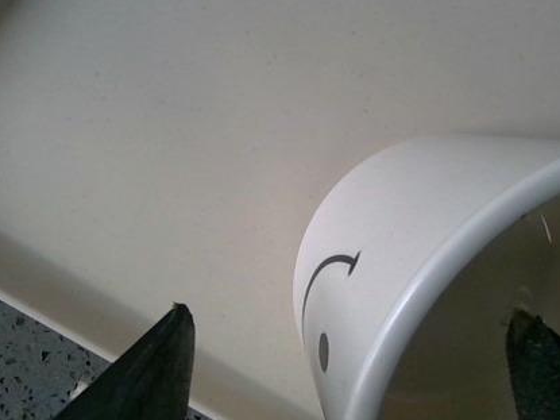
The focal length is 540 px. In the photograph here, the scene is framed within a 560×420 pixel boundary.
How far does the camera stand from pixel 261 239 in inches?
6.07

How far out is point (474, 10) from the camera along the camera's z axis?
0.492 ft

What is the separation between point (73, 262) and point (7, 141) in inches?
1.45

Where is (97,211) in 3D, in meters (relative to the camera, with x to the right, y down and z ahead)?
(-0.050, 0.000, 0.150)

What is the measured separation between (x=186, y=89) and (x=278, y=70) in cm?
2.6

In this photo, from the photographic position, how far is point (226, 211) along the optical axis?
15.2 cm

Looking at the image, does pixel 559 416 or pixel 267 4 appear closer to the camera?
pixel 559 416

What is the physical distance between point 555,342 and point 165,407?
0.06 meters

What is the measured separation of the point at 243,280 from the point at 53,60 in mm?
78

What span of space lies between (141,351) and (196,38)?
0.09 m

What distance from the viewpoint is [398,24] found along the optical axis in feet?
0.49

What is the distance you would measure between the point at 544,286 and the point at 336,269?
0.09 metres

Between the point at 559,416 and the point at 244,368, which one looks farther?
the point at 244,368

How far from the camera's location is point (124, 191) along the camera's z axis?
149 millimetres

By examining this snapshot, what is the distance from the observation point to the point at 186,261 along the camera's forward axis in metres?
0.15

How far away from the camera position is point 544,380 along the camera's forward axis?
0.278ft

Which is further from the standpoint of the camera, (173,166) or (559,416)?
(173,166)

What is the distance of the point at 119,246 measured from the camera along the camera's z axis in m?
0.15

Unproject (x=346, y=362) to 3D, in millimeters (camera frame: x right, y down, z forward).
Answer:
(9, 22, 76)

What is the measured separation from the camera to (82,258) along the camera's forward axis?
0.15 meters

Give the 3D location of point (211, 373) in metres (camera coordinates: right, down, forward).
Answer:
(-0.020, 0.048, 0.158)
